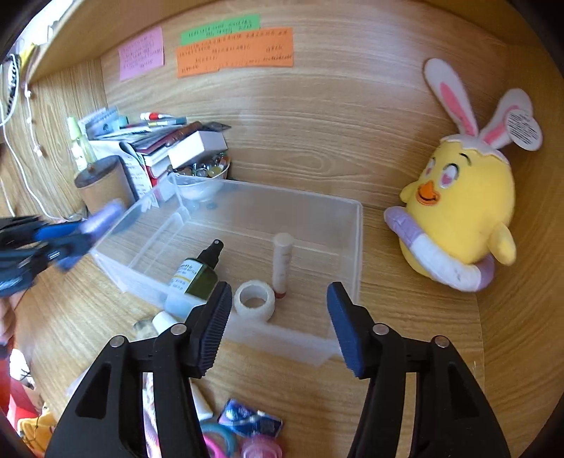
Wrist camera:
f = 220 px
(1) Give the depth of the point at x=260, y=57 relative to the camera.
[A] 389 mm
[B] 235 mm
Solution: [B] 235 mm
(2) Estimate the distance between the camera and the point at x=287, y=88.
[A] 515 mm
[B] 261 mm
[C] 132 mm
[D] 1017 mm
Solution: [B] 261 mm
(3) How far is the point at x=217, y=224 from the point at x=260, y=57?
[A] 161 mm
[B] 408 mm
[C] 257 mm
[D] 101 mm
Solution: [C] 257 mm
(4) Could you estimate how far the point at x=128, y=86 is from the camera?
[A] 305 mm
[B] 457 mm
Solution: [A] 305 mm
(5) Given the point at x=217, y=224 and the point at x=235, y=349, return the one farther from the camera.
[A] the point at x=235, y=349
[B] the point at x=217, y=224
Solution: [B] the point at x=217, y=224
(6) Check which of the point at x=458, y=276 and the point at x=366, y=227 is farther from the camera.
[A] the point at x=458, y=276
[B] the point at x=366, y=227
Solution: [B] the point at x=366, y=227
(7) How far is it from the point at x=366, y=227 over to the point at x=128, y=86?
[A] 146 mm
[B] 549 mm
[C] 76 mm
[D] 284 mm
Solution: [B] 549 mm
(8) Please determine how far apart the point at x=235, y=349 and the point at x=458, y=276 are.
[A] 130 mm
[B] 220 mm
[C] 77 mm
[D] 46 mm
Solution: [B] 220 mm
